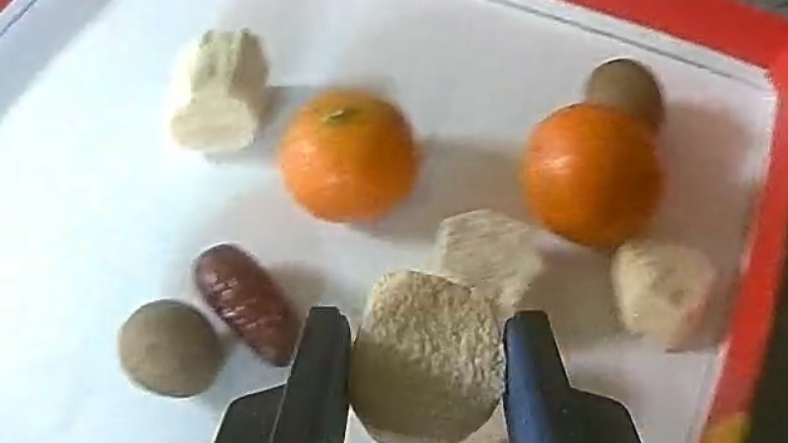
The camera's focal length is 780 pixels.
Operator: Going by the picture, should the kiwi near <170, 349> be shifted left or right to make it more off-centre?
Robot: left
Operator: Rotate the picture so its right edge becomes the top. Is the kiwi now above or below the round orange near <589, 162>?
Robot: below
